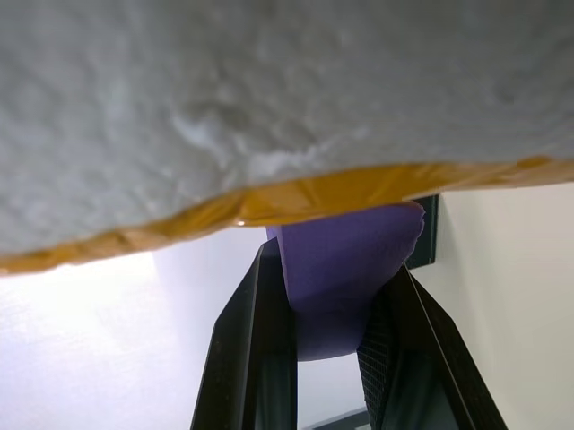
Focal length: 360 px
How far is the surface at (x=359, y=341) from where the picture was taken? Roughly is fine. 0.08 metres
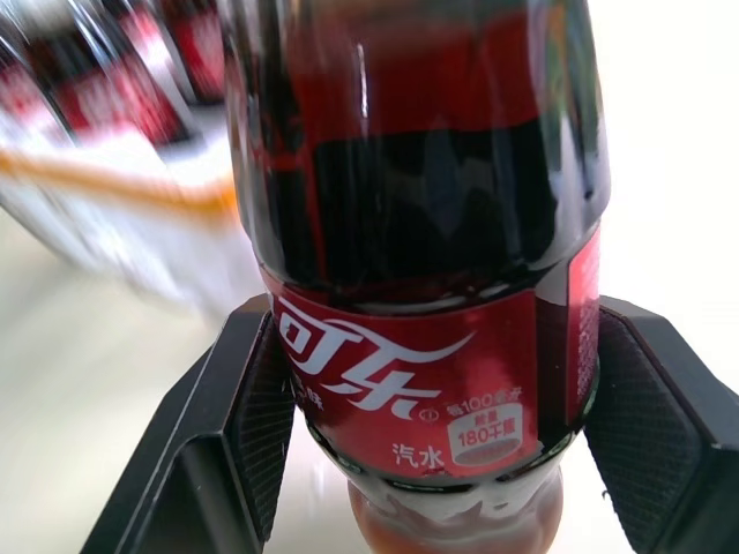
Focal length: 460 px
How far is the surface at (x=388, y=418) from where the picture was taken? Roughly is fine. 0.06 metres
